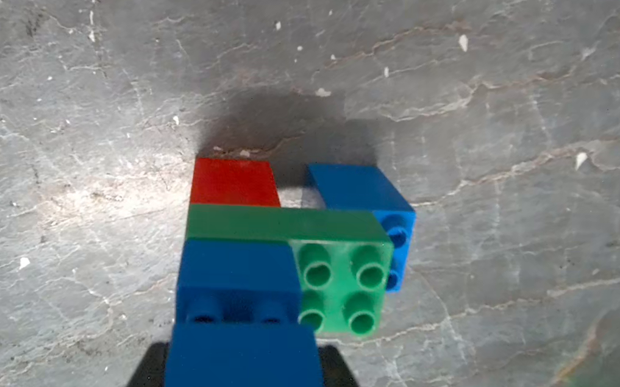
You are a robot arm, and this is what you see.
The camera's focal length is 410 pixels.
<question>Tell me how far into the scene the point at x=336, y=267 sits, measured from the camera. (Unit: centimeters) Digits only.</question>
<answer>12.8</answer>
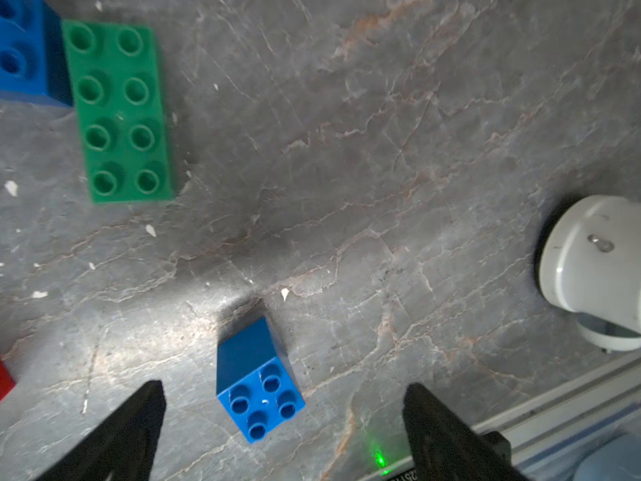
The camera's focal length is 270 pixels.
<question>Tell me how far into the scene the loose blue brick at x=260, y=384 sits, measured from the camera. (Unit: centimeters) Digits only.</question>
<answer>12.3</answer>
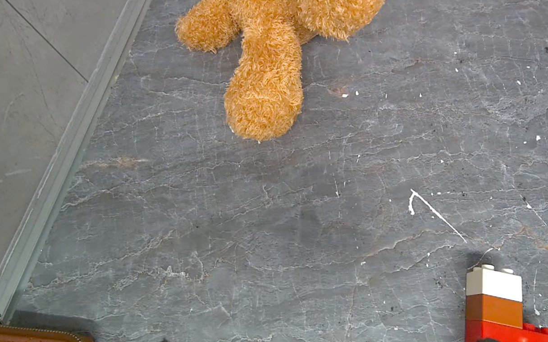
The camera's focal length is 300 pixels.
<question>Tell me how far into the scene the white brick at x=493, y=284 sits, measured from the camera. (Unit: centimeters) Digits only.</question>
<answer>21.2</answer>
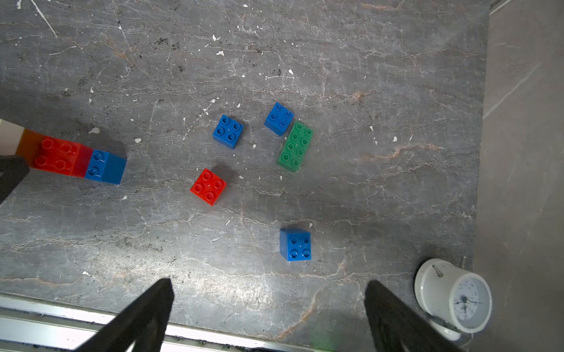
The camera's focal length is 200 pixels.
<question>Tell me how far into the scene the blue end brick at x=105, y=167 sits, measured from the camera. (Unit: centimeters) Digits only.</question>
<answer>21.9</answer>
